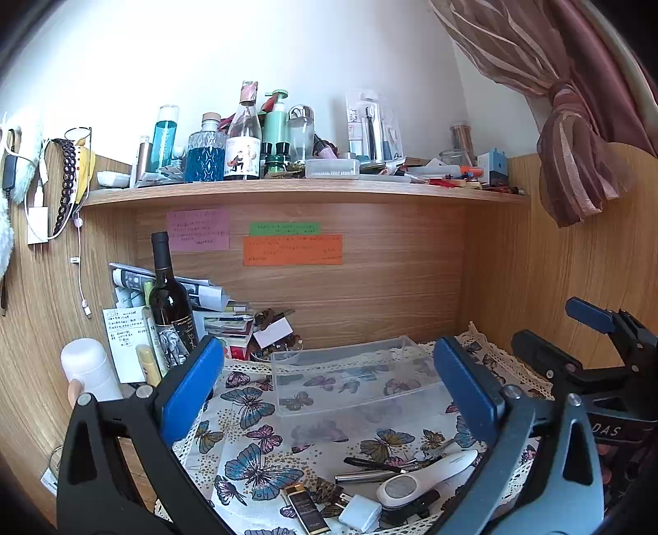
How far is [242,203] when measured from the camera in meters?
0.454

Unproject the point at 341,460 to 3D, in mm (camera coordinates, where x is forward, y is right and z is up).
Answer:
(257, 16, -250)

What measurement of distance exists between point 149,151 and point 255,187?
207 millimetres

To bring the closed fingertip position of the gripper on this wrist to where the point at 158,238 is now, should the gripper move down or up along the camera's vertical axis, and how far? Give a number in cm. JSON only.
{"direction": "up", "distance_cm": 7.5}

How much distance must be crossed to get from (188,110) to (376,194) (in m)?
0.487

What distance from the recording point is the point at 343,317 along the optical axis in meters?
0.565

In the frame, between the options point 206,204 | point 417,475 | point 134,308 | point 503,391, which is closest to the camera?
point 503,391

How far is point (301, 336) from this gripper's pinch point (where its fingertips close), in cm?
44.6

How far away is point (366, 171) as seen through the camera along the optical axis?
12.95 inches

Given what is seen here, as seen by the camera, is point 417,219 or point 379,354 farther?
point 417,219

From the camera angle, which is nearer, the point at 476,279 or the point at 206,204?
the point at 206,204

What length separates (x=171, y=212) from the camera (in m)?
0.456

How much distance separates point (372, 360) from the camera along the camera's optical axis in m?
0.499

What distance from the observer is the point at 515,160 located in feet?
1.209

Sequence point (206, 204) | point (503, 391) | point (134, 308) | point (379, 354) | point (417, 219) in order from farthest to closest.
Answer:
point (417, 219), point (379, 354), point (206, 204), point (134, 308), point (503, 391)

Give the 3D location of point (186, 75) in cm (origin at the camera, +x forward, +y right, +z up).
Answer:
(41.5, -35.2, 46.9)

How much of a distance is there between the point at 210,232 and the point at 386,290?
40.9 cm

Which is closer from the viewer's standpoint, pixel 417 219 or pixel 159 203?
pixel 159 203

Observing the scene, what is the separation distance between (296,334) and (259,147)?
0.375m

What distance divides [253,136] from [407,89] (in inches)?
17.79

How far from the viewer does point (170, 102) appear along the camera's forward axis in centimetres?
42.3

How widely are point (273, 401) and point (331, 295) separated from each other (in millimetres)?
261

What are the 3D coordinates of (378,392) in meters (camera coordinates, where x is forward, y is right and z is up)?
(0.401, 0.087, -0.223)

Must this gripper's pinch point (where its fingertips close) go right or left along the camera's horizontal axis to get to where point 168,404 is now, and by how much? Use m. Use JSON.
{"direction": "left", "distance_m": 0.052}

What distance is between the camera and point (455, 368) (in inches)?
3.43

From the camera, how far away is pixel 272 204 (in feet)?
1.616

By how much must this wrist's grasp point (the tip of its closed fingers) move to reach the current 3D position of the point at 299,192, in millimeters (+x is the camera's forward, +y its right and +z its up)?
(179, -38, 127)
